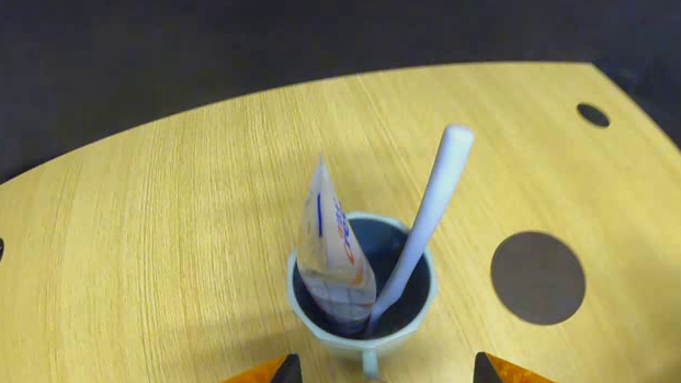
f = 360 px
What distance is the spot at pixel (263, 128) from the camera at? 422 millimeters
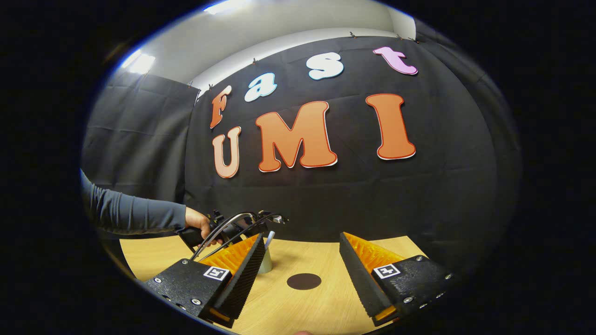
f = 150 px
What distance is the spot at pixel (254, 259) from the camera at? 104 millimeters
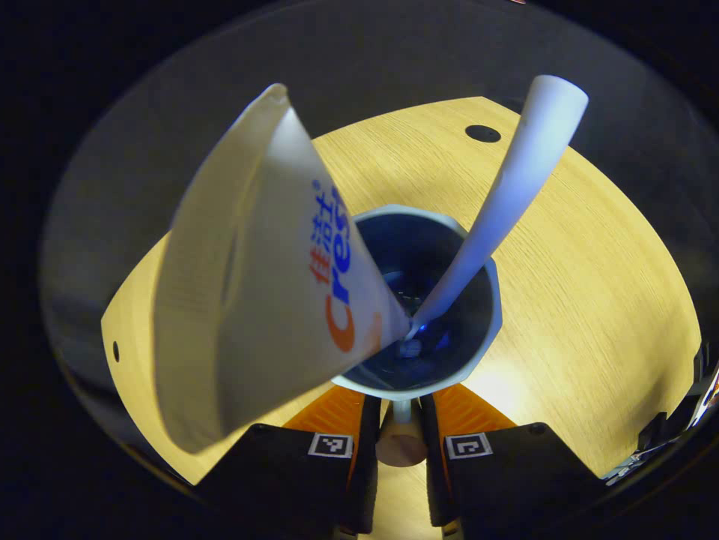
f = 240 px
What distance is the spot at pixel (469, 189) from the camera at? 269 millimeters
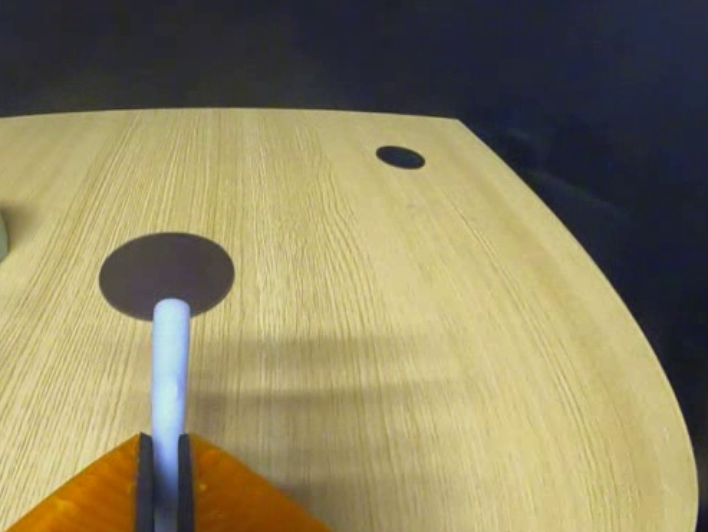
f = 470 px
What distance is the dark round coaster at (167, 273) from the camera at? 273 millimeters
